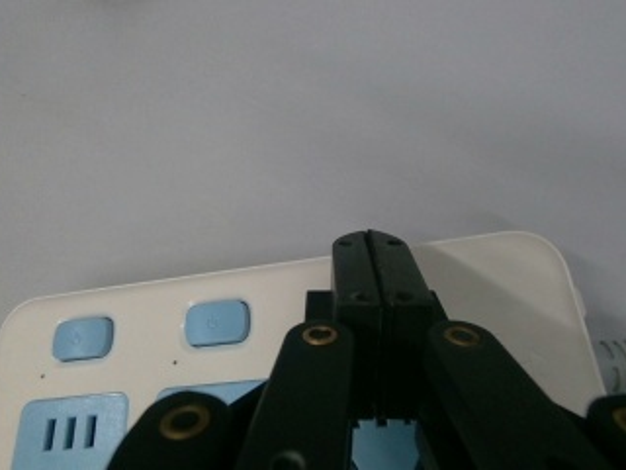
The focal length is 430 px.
is there a power strip here
Return a boolean.
=> true
Does the gap between the lens and the spot at pixel 423,106 exceed 0.3 m? Return a boolean.
=> false
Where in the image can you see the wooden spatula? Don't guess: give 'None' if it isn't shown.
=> None
